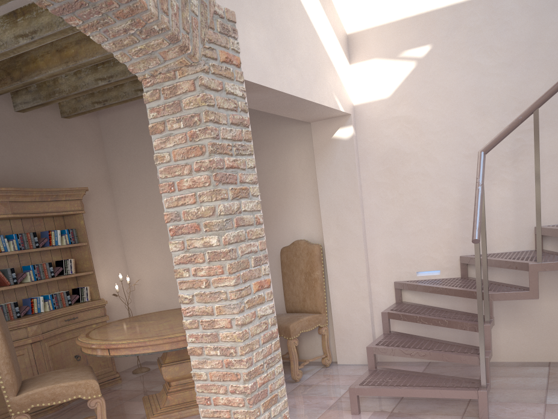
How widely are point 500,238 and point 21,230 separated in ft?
14.0

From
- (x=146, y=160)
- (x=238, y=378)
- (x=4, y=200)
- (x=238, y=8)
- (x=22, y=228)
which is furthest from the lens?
(x=146, y=160)

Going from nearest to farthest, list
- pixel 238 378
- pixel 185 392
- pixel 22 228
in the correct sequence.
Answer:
pixel 238 378 → pixel 185 392 → pixel 22 228

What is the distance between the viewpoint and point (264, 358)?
319 centimetres

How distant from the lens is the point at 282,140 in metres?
5.44

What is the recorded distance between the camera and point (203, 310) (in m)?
3.11

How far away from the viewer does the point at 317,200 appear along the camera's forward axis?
529 cm

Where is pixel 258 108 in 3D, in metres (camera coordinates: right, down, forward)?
(-0.15, -0.71, 4.31)

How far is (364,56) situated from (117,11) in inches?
108

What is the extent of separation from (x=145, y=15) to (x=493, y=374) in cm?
349

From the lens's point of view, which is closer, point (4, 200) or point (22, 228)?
point (4, 200)

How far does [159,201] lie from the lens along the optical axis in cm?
614

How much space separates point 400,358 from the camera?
495cm

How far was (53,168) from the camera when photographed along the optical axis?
5772 millimetres

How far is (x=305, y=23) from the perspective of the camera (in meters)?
4.33

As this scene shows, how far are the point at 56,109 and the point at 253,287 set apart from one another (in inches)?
147

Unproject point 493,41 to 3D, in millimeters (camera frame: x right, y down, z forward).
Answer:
(1650, -1244, 4575)

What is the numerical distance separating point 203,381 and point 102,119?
4076 mm

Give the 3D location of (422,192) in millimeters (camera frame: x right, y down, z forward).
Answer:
(1235, -143, 4835)

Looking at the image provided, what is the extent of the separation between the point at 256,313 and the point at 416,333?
7.40ft

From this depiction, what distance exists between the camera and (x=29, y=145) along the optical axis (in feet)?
18.3

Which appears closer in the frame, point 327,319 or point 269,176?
point 327,319
